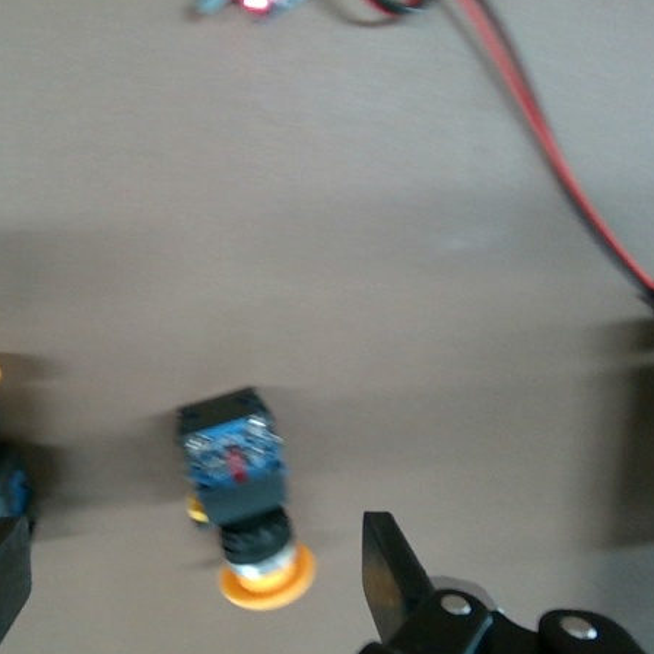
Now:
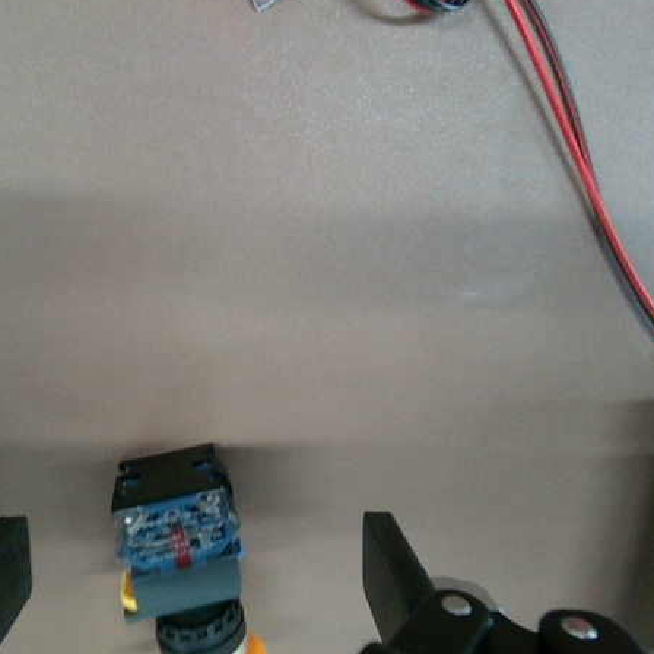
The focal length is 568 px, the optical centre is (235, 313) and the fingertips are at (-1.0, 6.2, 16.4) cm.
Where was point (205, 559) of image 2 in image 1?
[258, 475]
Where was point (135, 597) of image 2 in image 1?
[202, 510]
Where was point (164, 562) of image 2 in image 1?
[224, 479]
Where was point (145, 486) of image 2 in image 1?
[202, 419]
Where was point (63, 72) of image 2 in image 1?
[109, 93]
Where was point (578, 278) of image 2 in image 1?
[546, 220]
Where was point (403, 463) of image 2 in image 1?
[413, 390]
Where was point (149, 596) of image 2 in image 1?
[214, 507]
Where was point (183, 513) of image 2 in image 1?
[237, 437]
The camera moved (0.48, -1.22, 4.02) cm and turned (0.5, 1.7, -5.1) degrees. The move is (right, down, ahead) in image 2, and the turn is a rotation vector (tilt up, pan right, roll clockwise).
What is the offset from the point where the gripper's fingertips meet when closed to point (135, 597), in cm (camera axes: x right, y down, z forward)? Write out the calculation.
In image 1: (202, 510)
Lens distortion: small
Without the rotation = (202, 510) rotated by (-0.5, -1.7, 5.1) degrees = (167, 512)
Shift in y = 512 − 597 = -85 px
Pixels from centre = 512 − 313 = 199 px
Depth = (focal length × move down − pixels from centre × move ahead) / shift = (568 × (-1.22) − 199 × 4.02) / (-85) = (-692.96 − 799.98) / (-85) = -1492.94 / (-85) = 17.6 cm
Right of the camera ≈ -3.1 cm
Down from the camera ≈ 9.0 cm
From the fingertips = (right, down, depth) − fingertips = (-3.1, 9.0, 17.6) − (-1.0, 6.2, 16.4) = (-2.1, 2.8, 1.2) cm
Is that point where the fingertips would close? no
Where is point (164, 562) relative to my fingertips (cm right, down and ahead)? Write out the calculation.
In image 1: (224, 479)
Lens distortion: small
Without the rotation = (224, 479) rotated by (-0.5, -1.7, 5.1) degrees = (192, 482)
Shift in y = 482 − 562 = -80 px
Pixels from centre = 482 − 313 = 169 px
Depth = (focal length × move down − pixels from centre × move ahead) / shift = (568 × (-1.22) − 169 × 4.02) / (-80) = (-692.96 − 679.38) / (-80) = -1372.34 / (-80) = 17.2 cm
Right of the camera = (x − centre x) × depth / focal length = (164 − 235) × 17.2 / 568 = -2.1 cm
Down from the camera = (y − centre y) × depth / focal length = (562 − 313) × 17.2 / 568 = 7.5 cm
From the fingertips = (right, down, depth) − fingertips = (-2.1, 7.5, 17.2) − (-1.0, 6.2, 16.4) = (-1.1, 1.3, 0.8) cm
Is that point where the fingertips would close? maybe
